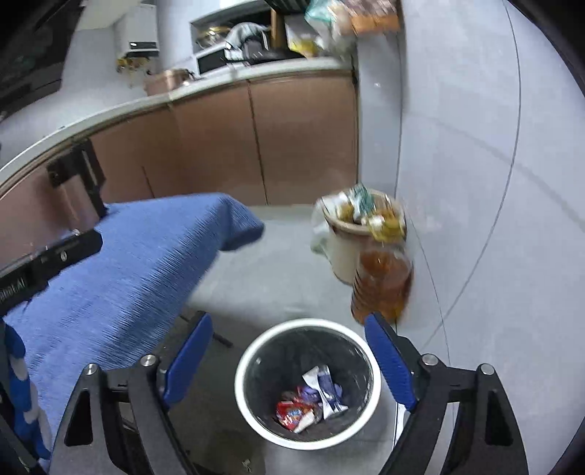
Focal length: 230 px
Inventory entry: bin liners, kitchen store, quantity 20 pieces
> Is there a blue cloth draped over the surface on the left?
Yes, a blue cloth is draped over the surface on the left.
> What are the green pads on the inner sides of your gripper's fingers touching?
The pads on your gripper's fingers are blue, not green, and they aren't touching any object.
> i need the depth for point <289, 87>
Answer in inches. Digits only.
29.6
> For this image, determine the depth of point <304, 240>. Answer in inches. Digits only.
41.8
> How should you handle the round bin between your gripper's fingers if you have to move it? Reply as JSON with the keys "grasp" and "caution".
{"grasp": "hold it by the rim and lift it slowly", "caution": "keep it upright so the wrappers inside don't spill"}
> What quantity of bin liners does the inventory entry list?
20 pieces
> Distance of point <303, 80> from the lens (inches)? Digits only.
28.3
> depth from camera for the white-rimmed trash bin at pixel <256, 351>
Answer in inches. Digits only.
15.2
